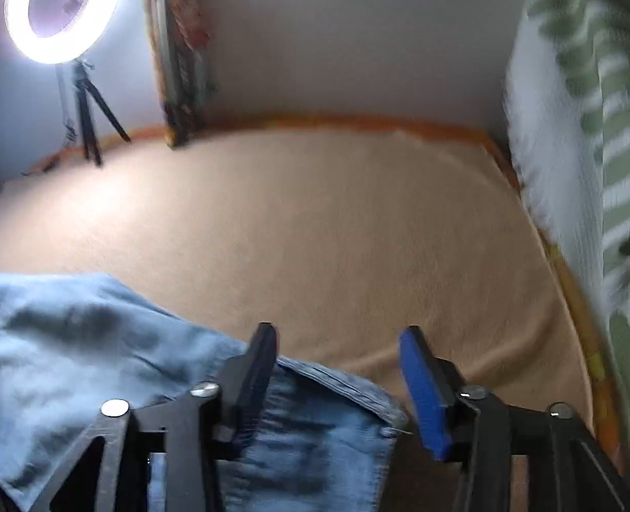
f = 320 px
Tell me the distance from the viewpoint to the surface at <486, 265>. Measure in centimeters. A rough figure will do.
It's 28 cm away.
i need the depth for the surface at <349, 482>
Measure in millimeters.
Estimated at 152 mm.
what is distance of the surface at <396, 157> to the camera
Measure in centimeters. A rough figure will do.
Roughly 40 cm.
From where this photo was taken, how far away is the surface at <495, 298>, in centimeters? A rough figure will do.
The surface at <495, 298> sits about 25 cm away.
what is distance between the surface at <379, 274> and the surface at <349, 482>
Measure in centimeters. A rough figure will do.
Around 18 cm, point to point.
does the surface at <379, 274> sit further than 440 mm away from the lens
nope
